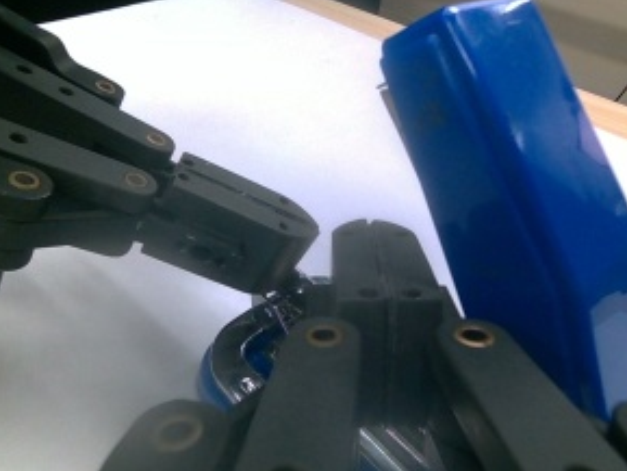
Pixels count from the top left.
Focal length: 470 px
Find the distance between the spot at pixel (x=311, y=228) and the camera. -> Approximately 124mm.
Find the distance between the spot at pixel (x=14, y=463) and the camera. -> Approximately 127mm.
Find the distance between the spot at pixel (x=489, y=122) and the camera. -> Approximately 67mm.
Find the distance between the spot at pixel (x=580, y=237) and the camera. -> Approximately 68mm.
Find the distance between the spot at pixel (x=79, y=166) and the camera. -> Approximately 97mm.
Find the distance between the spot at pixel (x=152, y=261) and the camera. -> Approximately 182mm.
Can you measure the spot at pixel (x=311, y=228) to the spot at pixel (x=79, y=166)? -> Approximately 56mm.
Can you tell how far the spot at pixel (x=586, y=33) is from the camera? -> Approximately 1169mm.
